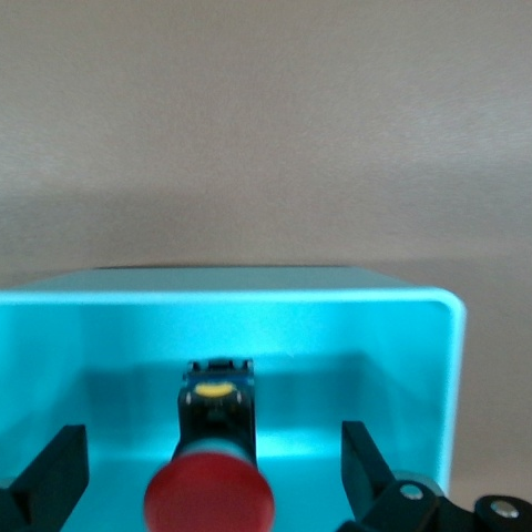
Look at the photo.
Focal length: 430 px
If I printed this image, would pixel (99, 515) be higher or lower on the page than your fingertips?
lower
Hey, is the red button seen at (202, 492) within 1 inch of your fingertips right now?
no
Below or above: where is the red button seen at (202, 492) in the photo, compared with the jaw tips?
below
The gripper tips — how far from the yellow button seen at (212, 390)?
26 millimeters
